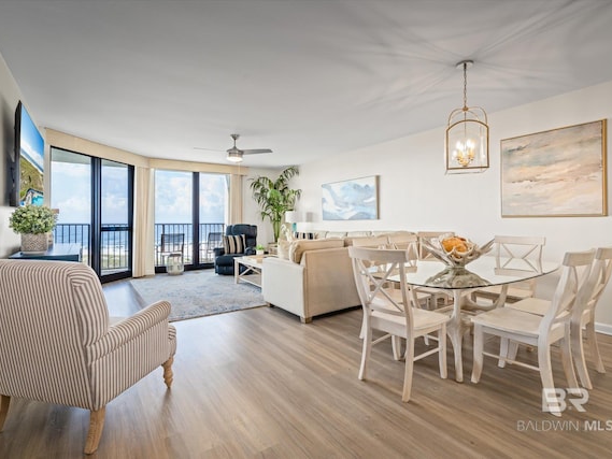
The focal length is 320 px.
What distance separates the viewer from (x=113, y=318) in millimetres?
2205

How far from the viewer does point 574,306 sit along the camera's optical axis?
6.92 ft

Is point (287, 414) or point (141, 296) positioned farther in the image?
point (141, 296)

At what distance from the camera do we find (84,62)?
2.73 m

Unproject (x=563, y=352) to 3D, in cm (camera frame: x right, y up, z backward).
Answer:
(168, -80, -209)

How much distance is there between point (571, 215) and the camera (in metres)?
3.45

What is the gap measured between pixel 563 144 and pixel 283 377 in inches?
149

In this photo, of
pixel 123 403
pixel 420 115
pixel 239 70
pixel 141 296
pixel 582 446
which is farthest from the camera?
pixel 141 296

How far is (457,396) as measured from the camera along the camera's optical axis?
6.94ft

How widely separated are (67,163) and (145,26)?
440 cm

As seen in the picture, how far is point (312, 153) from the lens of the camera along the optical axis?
650 cm

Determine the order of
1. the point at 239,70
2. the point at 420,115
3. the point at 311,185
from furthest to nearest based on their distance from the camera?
the point at 311,185 > the point at 420,115 > the point at 239,70

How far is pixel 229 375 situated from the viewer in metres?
2.44

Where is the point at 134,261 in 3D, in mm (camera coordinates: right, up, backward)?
(-3493, -660, -6541)

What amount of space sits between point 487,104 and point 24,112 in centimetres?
486

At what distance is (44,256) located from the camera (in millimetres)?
2438

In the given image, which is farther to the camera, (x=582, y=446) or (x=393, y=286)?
(x=393, y=286)

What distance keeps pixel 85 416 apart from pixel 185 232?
6071mm

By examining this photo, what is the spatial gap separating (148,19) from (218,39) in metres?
0.47

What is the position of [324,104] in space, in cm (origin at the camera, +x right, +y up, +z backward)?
(22, 148, -380)

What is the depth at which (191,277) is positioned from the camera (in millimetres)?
6457

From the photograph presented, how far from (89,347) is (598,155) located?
15.0 feet

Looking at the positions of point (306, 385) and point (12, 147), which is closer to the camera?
point (306, 385)
